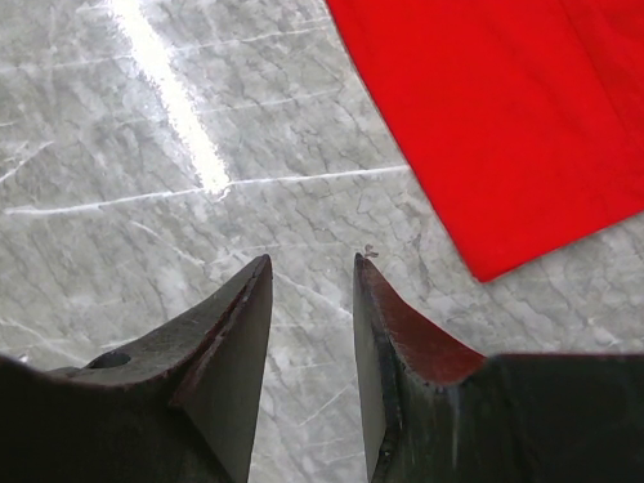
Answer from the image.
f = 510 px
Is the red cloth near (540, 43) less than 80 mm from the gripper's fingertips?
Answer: Nope.
